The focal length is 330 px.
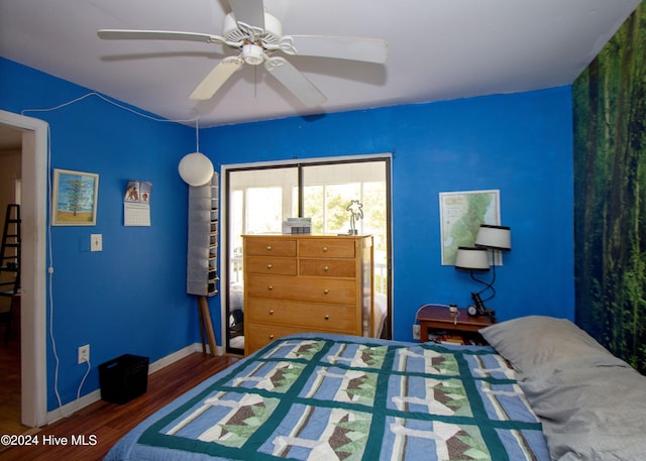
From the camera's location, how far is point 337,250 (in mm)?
2789

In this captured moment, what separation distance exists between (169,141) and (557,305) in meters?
3.83

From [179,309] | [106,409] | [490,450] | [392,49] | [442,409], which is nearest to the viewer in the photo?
[490,450]

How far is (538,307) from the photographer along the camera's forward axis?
104 inches

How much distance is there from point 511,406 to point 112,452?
1.54 metres

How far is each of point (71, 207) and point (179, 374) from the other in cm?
175

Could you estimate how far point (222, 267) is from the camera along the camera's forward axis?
3623 millimetres

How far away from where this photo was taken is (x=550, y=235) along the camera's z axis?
2607mm

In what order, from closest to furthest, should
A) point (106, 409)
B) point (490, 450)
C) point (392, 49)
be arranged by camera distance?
point (490, 450) → point (392, 49) → point (106, 409)

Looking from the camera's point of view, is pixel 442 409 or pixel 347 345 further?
pixel 347 345

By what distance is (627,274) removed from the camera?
5.91 feet

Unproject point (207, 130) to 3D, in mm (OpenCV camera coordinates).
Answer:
(-1291, -1117, 3660)

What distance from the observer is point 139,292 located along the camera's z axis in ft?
10.0

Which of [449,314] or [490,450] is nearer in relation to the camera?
[490,450]

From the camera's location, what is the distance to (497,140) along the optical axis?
2.73 m

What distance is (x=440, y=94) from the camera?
274 cm

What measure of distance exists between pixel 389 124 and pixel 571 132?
56.1 inches

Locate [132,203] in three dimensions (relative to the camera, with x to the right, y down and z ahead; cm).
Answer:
(-172, -25, 296)

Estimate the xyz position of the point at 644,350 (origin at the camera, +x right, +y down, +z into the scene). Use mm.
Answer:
(1610, 602, 1641)

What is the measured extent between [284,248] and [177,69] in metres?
1.60

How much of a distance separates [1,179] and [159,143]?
343 cm

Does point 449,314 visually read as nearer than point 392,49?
No

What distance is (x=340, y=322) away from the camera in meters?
2.77
